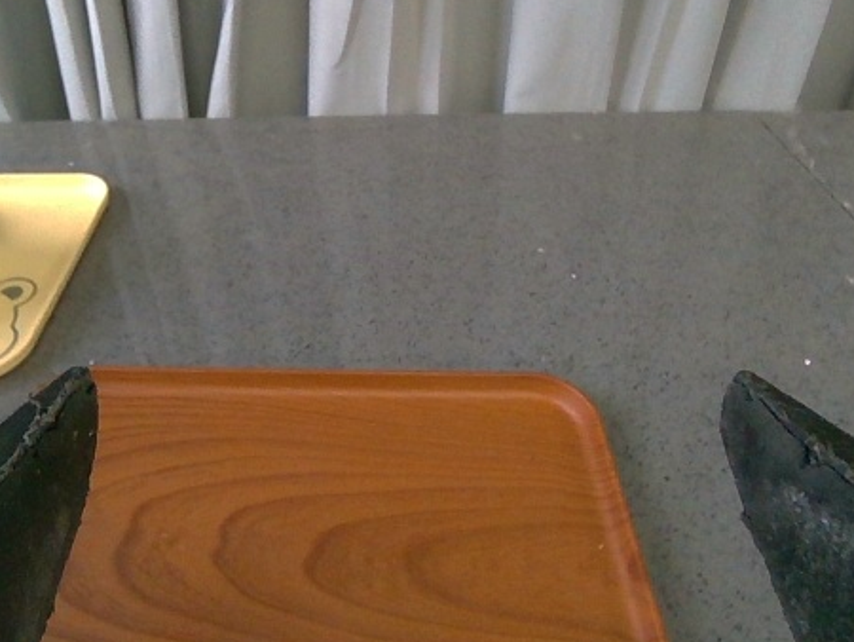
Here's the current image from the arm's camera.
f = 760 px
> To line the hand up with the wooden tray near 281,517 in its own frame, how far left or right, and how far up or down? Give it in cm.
4.0 cm left and 23.1 cm down
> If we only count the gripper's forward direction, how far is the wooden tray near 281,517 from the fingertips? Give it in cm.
16.4 cm
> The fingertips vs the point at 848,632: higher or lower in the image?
higher
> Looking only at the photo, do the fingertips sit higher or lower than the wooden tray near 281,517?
higher
